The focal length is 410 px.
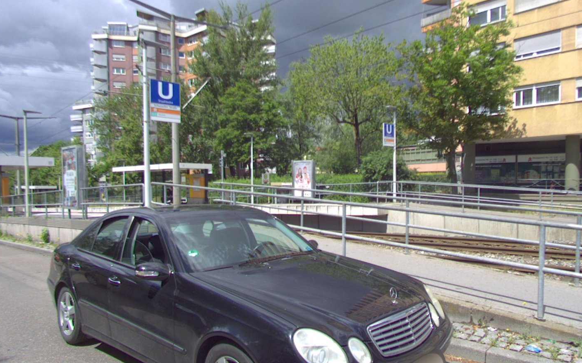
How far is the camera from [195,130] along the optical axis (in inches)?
2074

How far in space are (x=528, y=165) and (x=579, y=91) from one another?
6316 mm

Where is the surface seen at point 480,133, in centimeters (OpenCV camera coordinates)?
(1206, -298, 2563)

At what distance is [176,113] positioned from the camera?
32.3ft

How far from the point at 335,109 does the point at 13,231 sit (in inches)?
989

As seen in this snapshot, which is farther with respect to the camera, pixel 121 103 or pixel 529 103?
pixel 121 103

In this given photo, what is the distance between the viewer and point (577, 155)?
22.5 metres

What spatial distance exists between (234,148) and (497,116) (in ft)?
100

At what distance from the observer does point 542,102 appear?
23376 mm

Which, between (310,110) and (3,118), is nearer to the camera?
(310,110)

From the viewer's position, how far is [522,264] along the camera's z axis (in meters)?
7.85

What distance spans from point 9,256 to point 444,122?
2016 cm

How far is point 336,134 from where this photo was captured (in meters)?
47.7

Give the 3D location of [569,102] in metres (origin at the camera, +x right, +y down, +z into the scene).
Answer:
(15.29, -4.21, 21.95)

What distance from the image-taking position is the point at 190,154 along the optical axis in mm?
53723

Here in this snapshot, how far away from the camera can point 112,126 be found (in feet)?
221

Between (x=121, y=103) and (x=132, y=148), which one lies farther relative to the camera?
(x=121, y=103)

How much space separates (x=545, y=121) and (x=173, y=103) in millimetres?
21649

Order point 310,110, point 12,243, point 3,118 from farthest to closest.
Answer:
point 3,118 > point 310,110 > point 12,243

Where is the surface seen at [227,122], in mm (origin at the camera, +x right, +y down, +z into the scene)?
(-7771, -7057, 51492)

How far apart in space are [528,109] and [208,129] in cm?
4181

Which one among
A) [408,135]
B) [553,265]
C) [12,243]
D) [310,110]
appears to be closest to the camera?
[553,265]

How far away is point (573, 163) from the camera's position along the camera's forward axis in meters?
22.5
